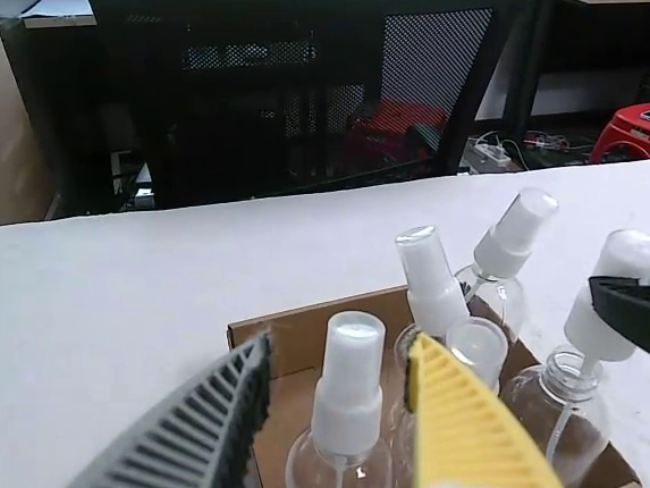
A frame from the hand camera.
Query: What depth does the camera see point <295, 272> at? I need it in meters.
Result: It's roughly 0.39 m from the lens.
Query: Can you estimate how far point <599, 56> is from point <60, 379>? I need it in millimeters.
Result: They're about 2296 mm apart.
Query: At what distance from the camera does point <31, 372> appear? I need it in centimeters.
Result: That's 30 cm.
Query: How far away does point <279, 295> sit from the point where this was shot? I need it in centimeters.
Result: It's roughly 37 cm from the lens.
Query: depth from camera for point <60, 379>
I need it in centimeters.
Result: Around 30 cm.
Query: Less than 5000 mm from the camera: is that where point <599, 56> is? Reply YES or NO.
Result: YES
